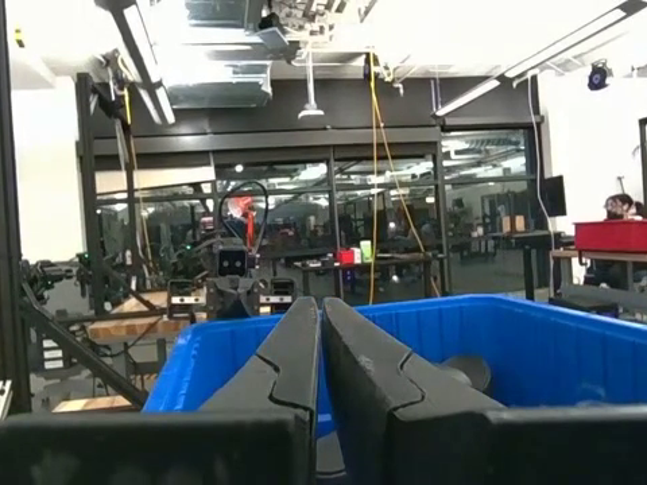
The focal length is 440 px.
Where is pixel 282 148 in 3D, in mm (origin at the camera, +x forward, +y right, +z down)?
(5346, -513, -1143)

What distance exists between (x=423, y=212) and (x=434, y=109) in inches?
50.78

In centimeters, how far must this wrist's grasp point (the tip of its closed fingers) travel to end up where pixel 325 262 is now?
457.5

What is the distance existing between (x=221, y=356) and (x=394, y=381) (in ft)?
1.689

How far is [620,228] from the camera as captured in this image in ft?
10.463

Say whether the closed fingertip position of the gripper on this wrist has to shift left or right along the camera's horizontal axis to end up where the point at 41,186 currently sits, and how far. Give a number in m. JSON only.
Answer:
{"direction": "left", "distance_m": 2.698}

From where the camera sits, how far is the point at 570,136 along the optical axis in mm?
5435

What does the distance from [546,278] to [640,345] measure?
4.609 m

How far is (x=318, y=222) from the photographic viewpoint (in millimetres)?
5276

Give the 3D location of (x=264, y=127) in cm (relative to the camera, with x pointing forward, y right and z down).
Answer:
(531.7, -72.4, -140.5)

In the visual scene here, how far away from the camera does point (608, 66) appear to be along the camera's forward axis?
5.129 meters

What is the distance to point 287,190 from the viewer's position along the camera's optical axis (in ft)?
17.298

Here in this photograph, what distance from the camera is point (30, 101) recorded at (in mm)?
4052

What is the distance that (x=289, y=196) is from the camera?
206.91 inches

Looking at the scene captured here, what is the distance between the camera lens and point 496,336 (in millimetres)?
613

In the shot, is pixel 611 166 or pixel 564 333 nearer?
pixel 564 333

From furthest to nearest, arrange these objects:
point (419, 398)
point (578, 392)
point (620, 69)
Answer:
point (620, 69)
point (578, 392)
point (419, 398)

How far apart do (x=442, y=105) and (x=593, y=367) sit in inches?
220.94

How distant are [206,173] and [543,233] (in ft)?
12.075

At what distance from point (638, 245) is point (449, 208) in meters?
2.613

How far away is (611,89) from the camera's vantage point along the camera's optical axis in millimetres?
5087

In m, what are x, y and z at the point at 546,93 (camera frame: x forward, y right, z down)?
(5.753, 2.793, -1.878)

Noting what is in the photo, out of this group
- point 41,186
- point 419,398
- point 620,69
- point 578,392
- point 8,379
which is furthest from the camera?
point 620,69

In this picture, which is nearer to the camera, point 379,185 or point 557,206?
point 557,206

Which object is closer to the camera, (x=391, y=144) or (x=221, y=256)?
(x=221, y=256)

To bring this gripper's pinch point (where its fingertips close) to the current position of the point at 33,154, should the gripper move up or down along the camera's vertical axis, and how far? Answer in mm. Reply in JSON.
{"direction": "up", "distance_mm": 868}

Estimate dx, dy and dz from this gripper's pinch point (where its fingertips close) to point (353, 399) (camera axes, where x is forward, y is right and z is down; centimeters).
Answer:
(-2.9, 0.4, 1.1)
